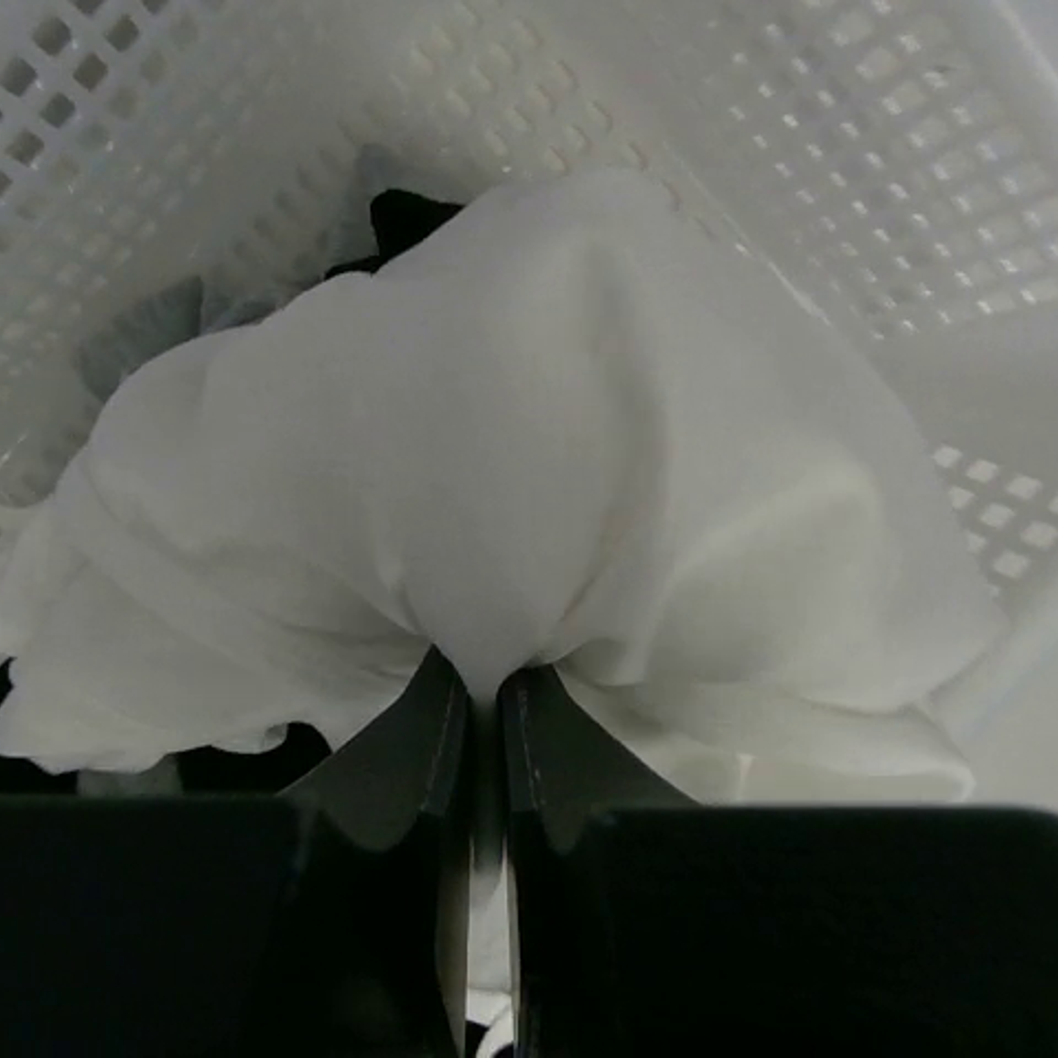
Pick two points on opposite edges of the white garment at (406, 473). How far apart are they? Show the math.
True size ≈ 16.9 cm
Opposite edges: (77, 459), (942, 498)
Size in pixels = √((942 - 77)² + (498 - 459)²) = 866 px
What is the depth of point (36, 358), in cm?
24.9
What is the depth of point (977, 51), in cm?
18.7
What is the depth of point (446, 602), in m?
0.140
